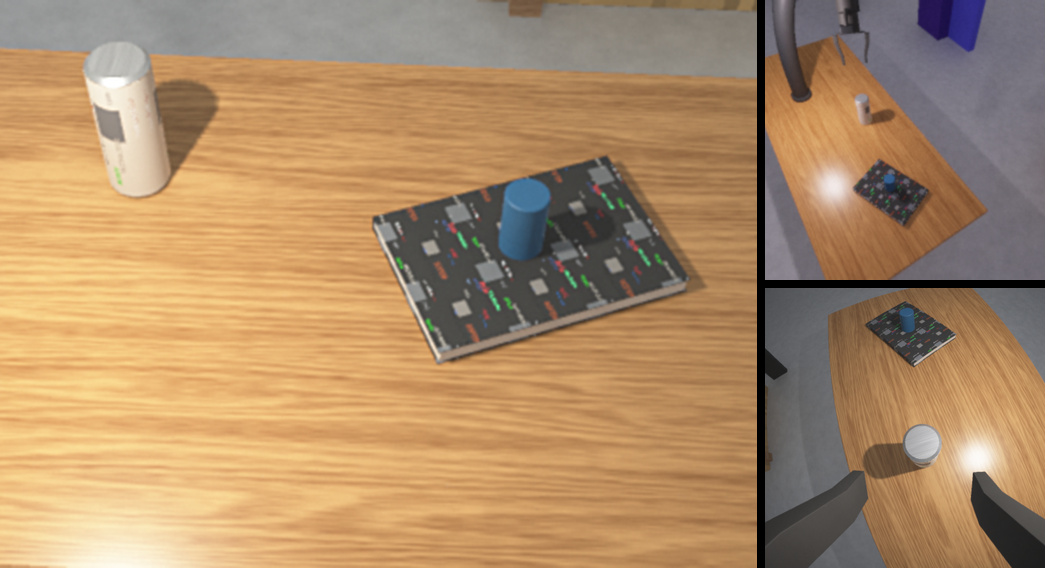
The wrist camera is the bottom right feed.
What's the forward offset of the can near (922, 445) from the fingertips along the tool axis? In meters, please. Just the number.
0.127
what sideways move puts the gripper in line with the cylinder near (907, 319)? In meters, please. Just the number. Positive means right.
-0.053
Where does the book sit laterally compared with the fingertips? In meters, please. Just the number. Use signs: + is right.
-0.037
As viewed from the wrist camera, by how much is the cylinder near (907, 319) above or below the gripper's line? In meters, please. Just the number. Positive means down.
-0.253
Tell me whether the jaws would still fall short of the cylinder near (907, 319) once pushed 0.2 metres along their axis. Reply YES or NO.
YES
